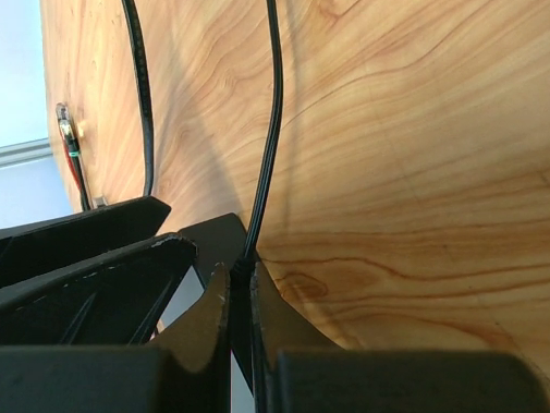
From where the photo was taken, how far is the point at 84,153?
46.2cm

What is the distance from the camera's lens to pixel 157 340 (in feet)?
0.27

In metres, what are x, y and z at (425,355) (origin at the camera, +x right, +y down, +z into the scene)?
(0.012, 0.012, 0.035)

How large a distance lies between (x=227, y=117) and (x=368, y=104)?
70 mm

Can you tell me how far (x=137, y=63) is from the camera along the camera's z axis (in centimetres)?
16.7

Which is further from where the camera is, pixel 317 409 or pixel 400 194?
pixel 400 194

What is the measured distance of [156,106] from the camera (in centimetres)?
21.4

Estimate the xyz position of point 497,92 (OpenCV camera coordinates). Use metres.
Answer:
(0.036, -0.019, 0.072)

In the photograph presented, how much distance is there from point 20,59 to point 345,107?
0.58 m

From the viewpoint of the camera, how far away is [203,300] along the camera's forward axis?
0.353 feet

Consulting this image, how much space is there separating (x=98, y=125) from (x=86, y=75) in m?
0.04

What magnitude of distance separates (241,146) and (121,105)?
157 mm

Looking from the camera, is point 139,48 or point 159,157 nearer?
point 139,48

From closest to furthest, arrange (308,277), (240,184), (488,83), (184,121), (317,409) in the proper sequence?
(317,409) < (488,83) < (308,277) < (240,184) < (184,121)

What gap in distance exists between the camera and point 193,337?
83 mm

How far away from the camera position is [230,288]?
13.0 cm

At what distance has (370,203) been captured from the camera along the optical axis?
10.4 centimetres

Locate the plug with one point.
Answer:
(242, 294)
